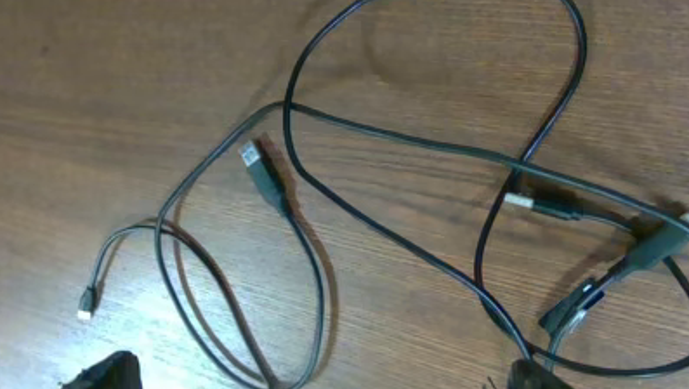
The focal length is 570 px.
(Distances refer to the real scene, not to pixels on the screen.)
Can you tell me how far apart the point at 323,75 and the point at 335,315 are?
0.137 meters

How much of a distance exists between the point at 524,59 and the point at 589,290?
111 millimetres

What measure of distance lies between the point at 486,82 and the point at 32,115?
340 millimetres

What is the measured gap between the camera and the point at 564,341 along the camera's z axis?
276 mm

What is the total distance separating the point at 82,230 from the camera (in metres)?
0.412

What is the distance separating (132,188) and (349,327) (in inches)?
7.05

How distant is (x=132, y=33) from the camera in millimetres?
366

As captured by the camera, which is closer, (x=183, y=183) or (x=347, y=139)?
(x=347, y=139)

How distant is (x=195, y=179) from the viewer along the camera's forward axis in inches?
14.15

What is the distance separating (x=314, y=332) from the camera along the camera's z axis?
0.337m

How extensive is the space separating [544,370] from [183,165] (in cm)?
31.0

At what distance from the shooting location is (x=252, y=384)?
1.191 ft

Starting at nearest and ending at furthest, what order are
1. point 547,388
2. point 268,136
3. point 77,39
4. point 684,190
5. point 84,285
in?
point 547,388 → point 684,190 → point 268,136 → point 77,39 → point 84,285

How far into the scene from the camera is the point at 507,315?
0.285 meters

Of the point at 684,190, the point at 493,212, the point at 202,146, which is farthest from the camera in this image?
the point at 202,146

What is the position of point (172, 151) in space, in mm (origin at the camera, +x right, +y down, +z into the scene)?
(-113, -28, 365)

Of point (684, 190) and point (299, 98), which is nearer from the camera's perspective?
point (684, 190)

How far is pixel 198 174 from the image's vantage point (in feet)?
1.173

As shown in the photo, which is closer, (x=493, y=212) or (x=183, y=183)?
(x=493, y=212)

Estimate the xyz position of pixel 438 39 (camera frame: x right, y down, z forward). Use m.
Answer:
(0.047, -0.078, 0.281)

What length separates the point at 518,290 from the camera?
0.925 feet

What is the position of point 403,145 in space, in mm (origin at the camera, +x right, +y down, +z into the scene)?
(31, -26, 296)

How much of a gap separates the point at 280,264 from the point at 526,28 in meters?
0.189
